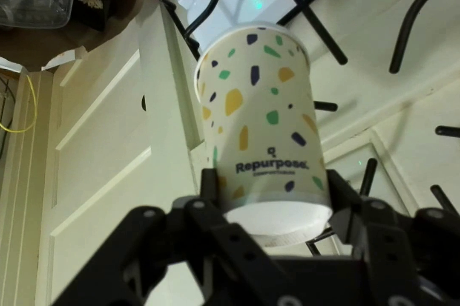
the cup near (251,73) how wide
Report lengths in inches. 2.3 in
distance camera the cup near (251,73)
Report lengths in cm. 16.7 cm
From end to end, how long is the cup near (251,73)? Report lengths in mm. 127 mm
